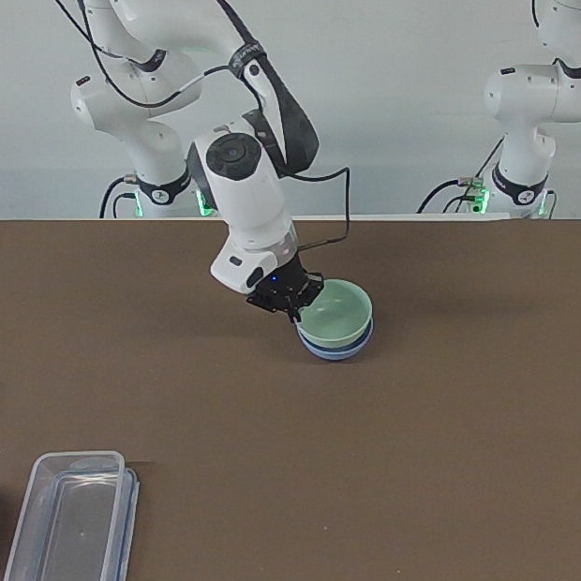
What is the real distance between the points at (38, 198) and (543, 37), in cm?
165.8
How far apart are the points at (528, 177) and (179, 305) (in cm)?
80.0
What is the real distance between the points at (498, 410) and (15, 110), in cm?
161.4
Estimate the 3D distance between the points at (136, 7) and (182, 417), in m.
0.606
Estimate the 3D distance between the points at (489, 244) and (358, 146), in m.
0.793
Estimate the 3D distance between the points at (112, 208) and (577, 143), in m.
1.429
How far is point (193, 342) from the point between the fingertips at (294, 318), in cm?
20.8
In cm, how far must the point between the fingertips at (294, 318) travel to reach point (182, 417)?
25.2
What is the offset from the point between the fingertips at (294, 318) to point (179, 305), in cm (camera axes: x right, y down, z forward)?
-23.2, -2.6, 11.9
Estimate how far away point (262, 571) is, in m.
0.828
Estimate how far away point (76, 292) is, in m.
1.118
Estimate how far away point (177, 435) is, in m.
0.949
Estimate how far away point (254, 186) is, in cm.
69.6
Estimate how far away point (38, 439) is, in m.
0.940
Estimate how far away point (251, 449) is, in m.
0.938
